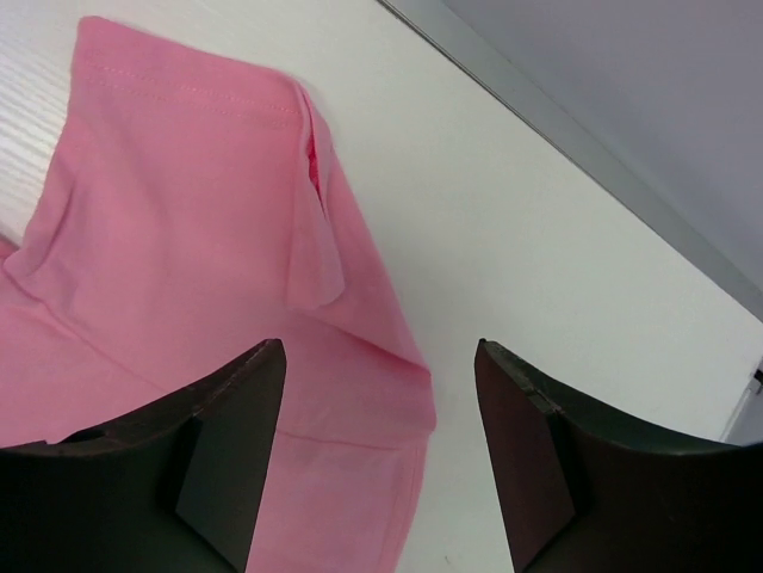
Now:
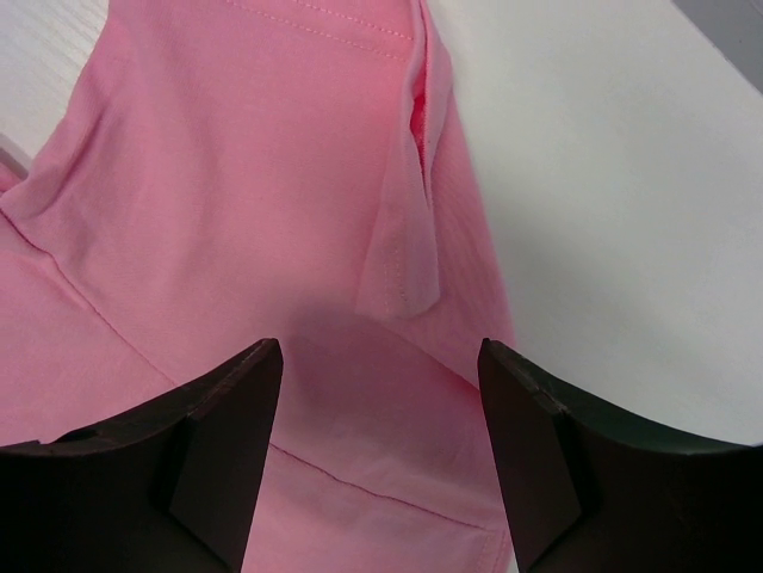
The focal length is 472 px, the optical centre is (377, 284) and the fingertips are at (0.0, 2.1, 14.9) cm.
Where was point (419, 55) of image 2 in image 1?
[307, 127]
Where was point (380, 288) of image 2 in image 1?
[304, 287]
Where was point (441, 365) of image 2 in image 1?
[354, 336]
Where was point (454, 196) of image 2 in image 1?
[345, 219]
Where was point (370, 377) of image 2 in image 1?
[304, 353]
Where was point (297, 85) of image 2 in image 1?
[221, 152]
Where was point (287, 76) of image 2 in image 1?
[213, 146]
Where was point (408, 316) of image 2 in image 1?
[324, 304]
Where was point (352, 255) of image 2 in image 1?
[278, 267]
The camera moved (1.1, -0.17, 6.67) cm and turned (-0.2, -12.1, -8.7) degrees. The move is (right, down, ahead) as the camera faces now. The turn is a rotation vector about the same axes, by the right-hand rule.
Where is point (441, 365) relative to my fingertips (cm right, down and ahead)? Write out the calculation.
Match in image 1: (354, 336)
Lens distortion: small
Corrected for the turn = (354, 336) rotated by (0.2, 12.1, 8.7) degrees = (446, 338)
Parallax in y = 338 - 365 = -27 px
Pixels from centre = 338 - 284 = 54 px
Depth = (focal length · move down - pixels from centre · move ahead) / parallax = (472 · (-0.17) - 54 · 6.67) / (-27) = (-80.24 - 360.18) / (-27) = -440.42 / (-27) = 16.3 cm
Right of the camera = (x - centre x) · depth / focal length = (441 - 377) · 16.3 / 472 = 2.2 cm
Down from the camera = (y - centre y) · depth / focal length = (365 - 284) · 16.3 / 472 = 2.8 cm
Offset = (right, down, depth) - fingertips = (2.2, 2.8, 16.3) - (0.0, 2.1, 14.9) = (2.2, 0.7, 1.4) cm
Would the fingertips close on that exact spot? maybe
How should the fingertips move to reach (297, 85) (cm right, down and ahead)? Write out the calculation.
Match in image 1: (221, 152)
Lens distortion: small
Corrected for the turn = (221, 152) rotated by (0.2, 12.1, 8.7) degrees = (346, 142)
Parallax in y = 142 - 85 = 57 px
Pixels from centre = 142 - 284 = -142 px
Depth = (focal length · move down - pixels from centre · move ahead) / parallax = (472 · (-0.17) - (-142) · 6.67) / 57 = (-80.24 - (-947.14)) / 57 = 866.9 / 57 = 15.2 cm
Right of the camera = (x - centre x) · depth / focal length = (297 - 377) · 15.2 / 472 = -2.6 cm
Down from the camera = (y - centre y) · depth / focal length = (85 - 284) · 15.2 / 472 = -6.4 cm
Offset = (right, down, depth) - fingertips = (-2.6, -6.4, 15.2) - (0.0, 2.1, 14.9) = (-2.6, -8.5, 0.3) cm
Would the fingertips close on that exact spot? no
